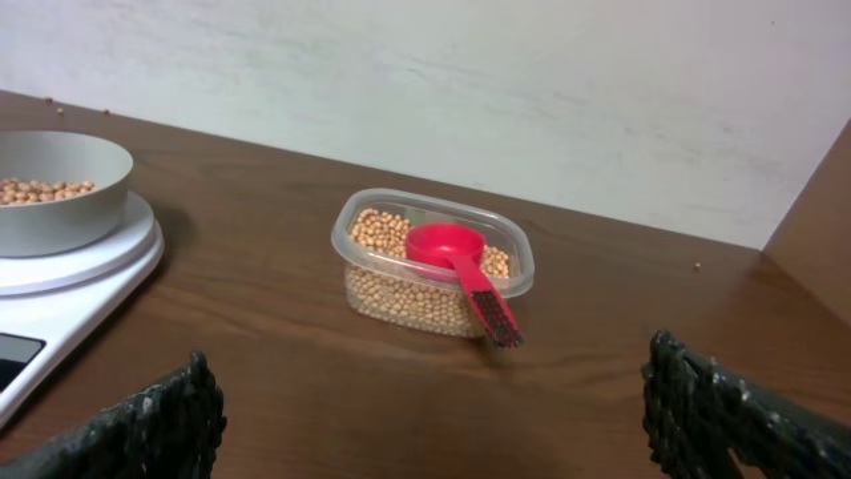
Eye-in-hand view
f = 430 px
The gripper's remaining advance to be level with the bowl located at column 45, row 228 is 17.0 cm.
With respect to the fingers, the red plastic scoop is located on the right.
Depth-wise, along the approach, the red plastic scoop lies in front of the fingers by 26.0 cm.
Measured sideways from the fingers, the position of the bowl located at column 45, row 228 is 23.4 cm to the left.
